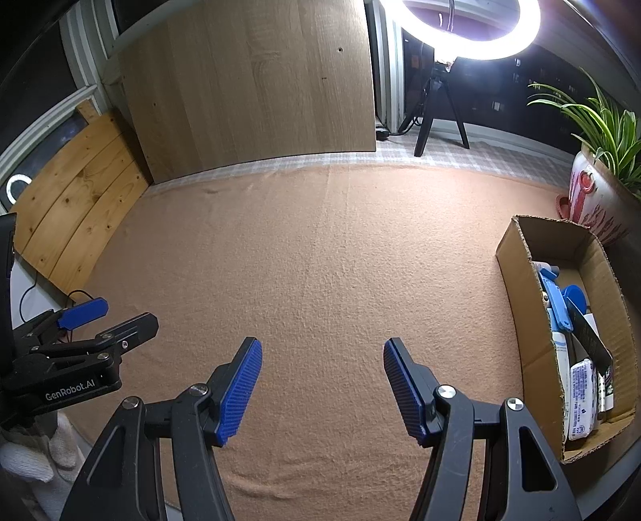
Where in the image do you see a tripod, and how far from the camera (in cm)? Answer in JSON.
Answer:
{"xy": [436, 89], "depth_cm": 30.7}

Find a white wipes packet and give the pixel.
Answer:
[580, 400]

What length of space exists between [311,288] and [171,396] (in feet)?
0.673

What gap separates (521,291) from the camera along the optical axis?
0.194 m

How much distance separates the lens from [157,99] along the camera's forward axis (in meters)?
0.350

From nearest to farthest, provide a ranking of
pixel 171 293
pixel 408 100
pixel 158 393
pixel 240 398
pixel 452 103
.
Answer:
pixel 240 398 < pixel 158 393 < pixel 171 293 < pixel 452 103 < pixel 408 100

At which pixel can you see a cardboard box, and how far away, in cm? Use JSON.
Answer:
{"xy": [517, 289], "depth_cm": 20.4}

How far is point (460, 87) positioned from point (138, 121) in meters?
0.769

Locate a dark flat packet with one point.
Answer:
[589,341]

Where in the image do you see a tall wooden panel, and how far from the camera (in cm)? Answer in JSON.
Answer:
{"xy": [256, 88], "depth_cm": 35.0}

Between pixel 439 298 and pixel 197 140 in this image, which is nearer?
pixel 439 298

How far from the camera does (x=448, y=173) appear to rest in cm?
35.9

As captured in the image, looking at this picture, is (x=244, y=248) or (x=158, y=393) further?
(x=244, y=248)

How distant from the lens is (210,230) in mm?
355

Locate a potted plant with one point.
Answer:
(597,188)

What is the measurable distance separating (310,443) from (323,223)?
10.23 inches

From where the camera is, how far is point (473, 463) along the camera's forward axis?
0.141m

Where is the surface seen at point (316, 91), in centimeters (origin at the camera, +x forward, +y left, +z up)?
(35.1, 1.0, 33.0)

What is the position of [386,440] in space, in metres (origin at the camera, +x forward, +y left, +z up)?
(0.173, -0.055, -0.139)

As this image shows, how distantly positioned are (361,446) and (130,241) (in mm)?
526

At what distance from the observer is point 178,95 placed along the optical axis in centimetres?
35.0

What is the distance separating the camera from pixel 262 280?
0.941 ft

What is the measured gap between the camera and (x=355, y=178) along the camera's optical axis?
372 mm
